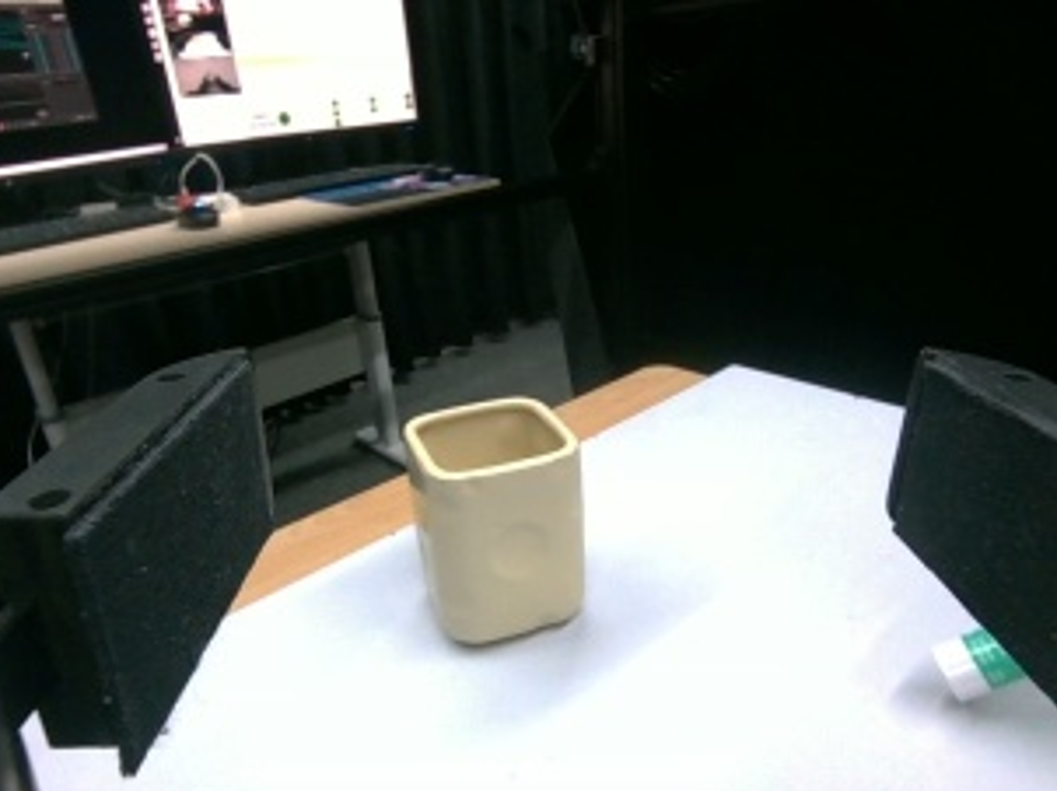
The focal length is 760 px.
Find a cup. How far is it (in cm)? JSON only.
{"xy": [498, 523], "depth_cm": 37.4}
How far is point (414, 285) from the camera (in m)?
2.520
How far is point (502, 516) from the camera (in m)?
0.373
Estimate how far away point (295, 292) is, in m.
2.224
